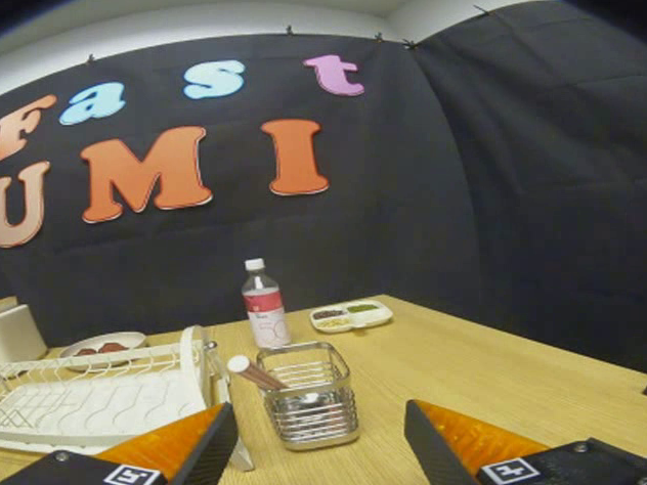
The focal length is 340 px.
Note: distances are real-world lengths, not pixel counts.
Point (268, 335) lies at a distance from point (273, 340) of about 13 mm.
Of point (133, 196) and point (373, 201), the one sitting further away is point (373, 201).
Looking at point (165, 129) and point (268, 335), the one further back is point (165, 129).
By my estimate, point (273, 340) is 516 mm from the camera.
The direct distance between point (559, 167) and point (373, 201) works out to 527 mm.
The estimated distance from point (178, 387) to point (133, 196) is 556 mm.
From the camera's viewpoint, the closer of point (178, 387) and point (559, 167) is point (178, 387).
